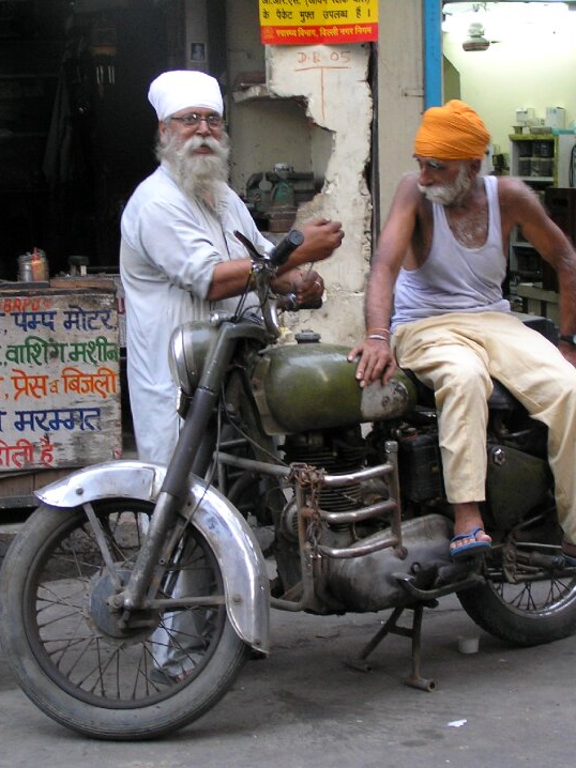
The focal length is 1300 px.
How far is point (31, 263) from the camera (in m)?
5.820
